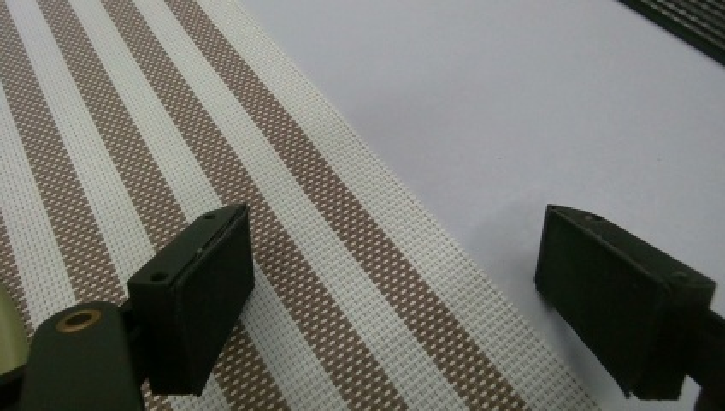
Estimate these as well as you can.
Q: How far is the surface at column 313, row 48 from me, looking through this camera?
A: 0.145 m
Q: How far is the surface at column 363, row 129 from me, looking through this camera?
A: 0.126 m
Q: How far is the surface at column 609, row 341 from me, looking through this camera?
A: 0.068 m
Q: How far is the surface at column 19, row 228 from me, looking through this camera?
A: 0.110 m
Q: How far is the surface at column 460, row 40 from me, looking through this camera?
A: 0.147 m
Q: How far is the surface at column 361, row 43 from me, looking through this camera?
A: 0.146 m
